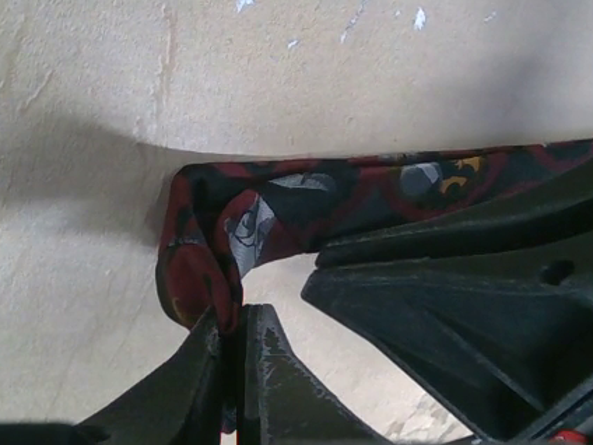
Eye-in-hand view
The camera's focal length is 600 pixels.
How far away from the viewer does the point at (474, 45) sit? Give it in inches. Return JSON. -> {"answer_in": 9.2}
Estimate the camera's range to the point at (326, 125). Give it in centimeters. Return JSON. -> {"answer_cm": 21.0}
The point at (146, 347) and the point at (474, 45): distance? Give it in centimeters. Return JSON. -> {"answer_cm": 16.7}
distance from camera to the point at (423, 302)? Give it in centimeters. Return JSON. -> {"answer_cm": 18.1}
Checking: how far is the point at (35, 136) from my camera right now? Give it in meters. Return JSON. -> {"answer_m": 0.157}
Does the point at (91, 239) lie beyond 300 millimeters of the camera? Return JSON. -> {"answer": false}
